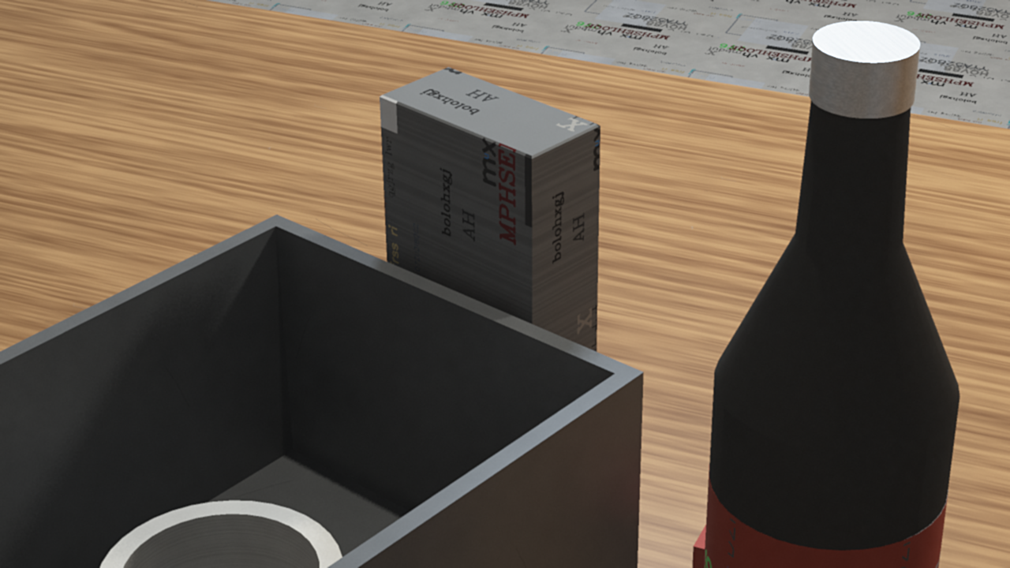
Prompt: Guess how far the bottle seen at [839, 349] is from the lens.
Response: 22.8 in

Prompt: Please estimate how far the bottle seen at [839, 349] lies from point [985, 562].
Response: 11.6 in

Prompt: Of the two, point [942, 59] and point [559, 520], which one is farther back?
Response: Point [942, 59]

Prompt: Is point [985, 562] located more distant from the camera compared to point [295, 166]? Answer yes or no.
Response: No

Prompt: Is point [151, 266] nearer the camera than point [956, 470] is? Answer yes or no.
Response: No

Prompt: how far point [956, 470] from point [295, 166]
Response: 18.0 in

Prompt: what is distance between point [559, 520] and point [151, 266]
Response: 16.0 in

